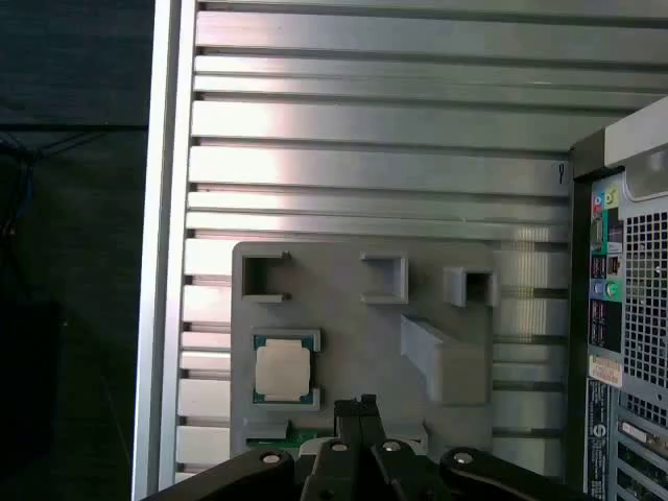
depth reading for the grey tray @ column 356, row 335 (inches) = 13.6
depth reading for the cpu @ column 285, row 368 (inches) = 12.9
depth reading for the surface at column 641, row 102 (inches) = 14.0
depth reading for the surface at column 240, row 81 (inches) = 14.1
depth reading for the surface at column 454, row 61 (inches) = 14.1
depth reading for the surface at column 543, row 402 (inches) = 13.8
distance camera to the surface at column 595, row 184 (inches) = 13.0
